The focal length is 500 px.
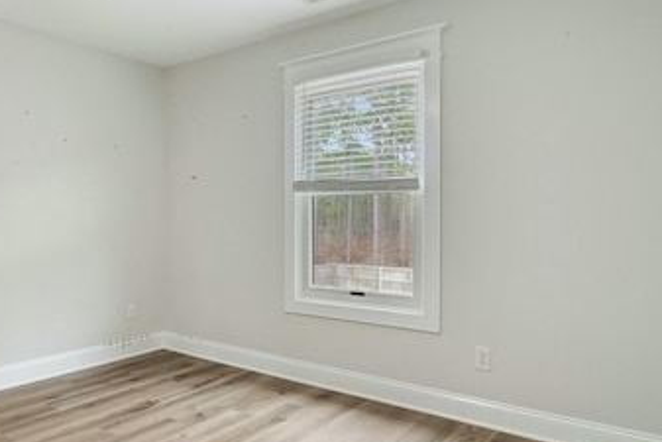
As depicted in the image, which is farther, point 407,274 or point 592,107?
point 407,274

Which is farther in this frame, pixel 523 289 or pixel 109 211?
pixel 109 211

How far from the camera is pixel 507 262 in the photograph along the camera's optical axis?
3065 mm

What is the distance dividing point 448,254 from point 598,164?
2.84 ft

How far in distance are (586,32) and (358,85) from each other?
4.22 ft

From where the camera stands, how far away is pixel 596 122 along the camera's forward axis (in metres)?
2.87

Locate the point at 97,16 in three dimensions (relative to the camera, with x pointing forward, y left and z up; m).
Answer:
(3.20, 1.62, 1.42)

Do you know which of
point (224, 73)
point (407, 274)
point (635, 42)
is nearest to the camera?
point (635, 42)

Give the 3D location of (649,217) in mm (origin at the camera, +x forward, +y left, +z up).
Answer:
(2765, -1452, 13)

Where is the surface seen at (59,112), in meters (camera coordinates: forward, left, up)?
(3.50, 2.10, 0.84)

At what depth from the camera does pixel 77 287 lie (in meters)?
3.62

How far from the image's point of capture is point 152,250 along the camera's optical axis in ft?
14.1

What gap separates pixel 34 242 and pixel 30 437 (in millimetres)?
1475

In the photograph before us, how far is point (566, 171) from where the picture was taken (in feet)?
9.61

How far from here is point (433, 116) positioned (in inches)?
128

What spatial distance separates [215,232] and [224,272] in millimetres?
350

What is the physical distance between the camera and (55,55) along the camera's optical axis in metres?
3.48

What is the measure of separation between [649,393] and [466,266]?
3.27 feet

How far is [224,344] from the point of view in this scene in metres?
4.07

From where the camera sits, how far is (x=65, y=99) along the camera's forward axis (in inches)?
140

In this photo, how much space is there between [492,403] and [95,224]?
306 centimetres

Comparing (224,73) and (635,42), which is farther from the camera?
(224,73)

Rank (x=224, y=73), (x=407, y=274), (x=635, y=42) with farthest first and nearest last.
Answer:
(x=224, y=73)
(x=407, y=274)
(x=635, y=42)
